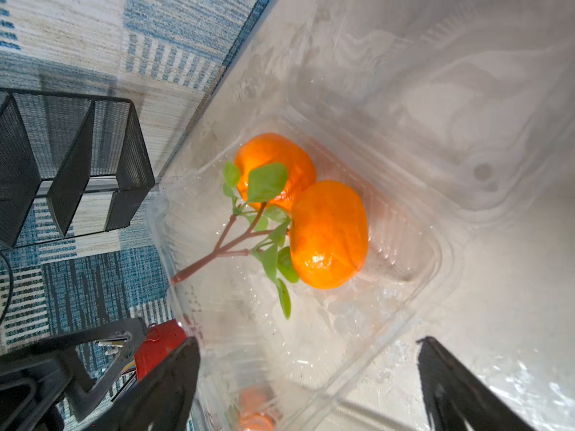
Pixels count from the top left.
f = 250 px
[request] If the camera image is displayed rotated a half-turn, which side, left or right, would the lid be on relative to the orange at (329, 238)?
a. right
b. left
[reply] b
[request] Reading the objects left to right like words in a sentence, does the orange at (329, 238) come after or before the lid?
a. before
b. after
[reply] a
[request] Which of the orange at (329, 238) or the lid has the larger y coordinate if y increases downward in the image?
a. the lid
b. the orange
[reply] b
